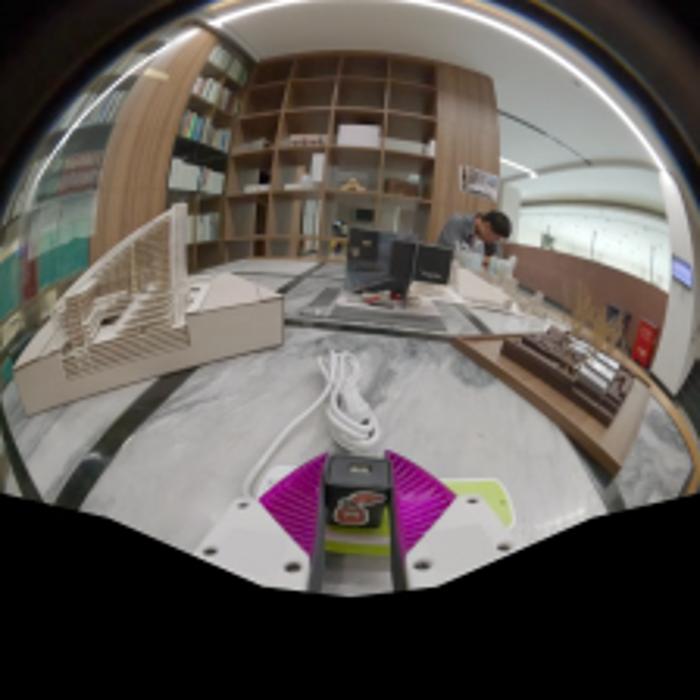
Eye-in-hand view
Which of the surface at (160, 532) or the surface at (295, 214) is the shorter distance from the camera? the surface at (160, 532)
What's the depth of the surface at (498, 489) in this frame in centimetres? 18.3 cm
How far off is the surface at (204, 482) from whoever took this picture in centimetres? 20.1 cm
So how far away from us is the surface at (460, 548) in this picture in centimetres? 6.5 cm
